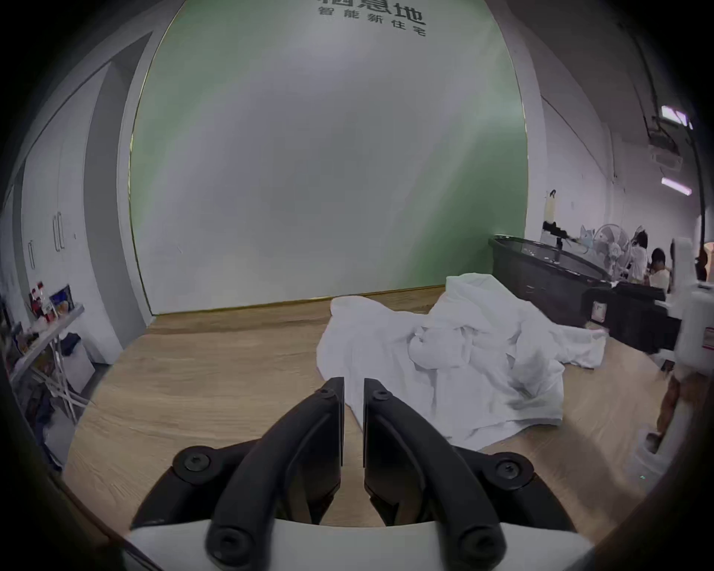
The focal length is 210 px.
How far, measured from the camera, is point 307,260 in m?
0.433

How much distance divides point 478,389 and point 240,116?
0.597 m

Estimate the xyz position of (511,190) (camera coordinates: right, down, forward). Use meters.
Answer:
(0.494, -0.309, 0.516)

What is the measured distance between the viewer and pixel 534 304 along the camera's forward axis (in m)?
0.337

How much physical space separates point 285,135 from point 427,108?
1.113ft

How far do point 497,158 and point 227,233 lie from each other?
73.7 cm

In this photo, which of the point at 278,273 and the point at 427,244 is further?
the point at 427,244

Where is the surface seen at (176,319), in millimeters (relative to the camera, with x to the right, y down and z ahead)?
(-400, 72, 353)

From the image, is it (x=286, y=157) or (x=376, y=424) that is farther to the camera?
(x=286, y=157)

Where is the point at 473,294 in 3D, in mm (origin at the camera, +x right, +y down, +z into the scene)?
(197, 13, 325)

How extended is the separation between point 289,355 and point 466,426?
25.7 centimetres

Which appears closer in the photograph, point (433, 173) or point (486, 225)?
point (433, 173)

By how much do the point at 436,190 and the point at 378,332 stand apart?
36.5 cm

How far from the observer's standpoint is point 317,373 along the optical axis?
0.269 m

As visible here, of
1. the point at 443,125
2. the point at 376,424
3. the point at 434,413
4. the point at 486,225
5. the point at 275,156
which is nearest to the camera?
the point at 376,424

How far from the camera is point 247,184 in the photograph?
342mm

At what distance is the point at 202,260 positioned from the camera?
363 millimetres

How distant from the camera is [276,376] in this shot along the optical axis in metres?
0.257

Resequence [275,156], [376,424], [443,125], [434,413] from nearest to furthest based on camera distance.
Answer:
[376,424] < [434,413] < [275,156] < [443,125]

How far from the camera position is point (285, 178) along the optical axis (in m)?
0.360

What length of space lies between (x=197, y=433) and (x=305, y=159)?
0.466 meters

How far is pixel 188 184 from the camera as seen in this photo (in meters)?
0.299

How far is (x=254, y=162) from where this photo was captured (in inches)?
12.98
